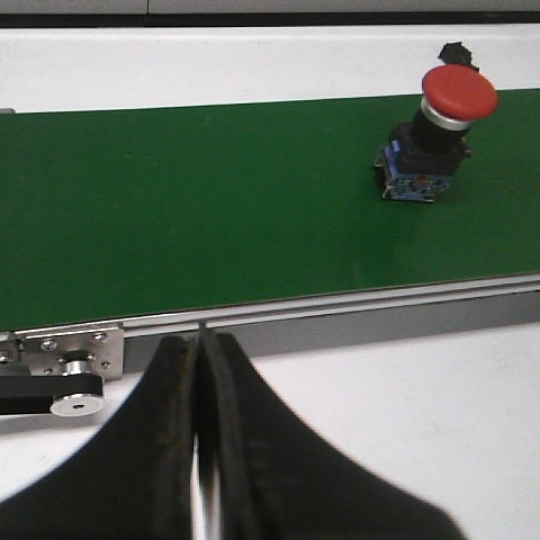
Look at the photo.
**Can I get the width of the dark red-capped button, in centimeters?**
I'd estimate 4 cm.

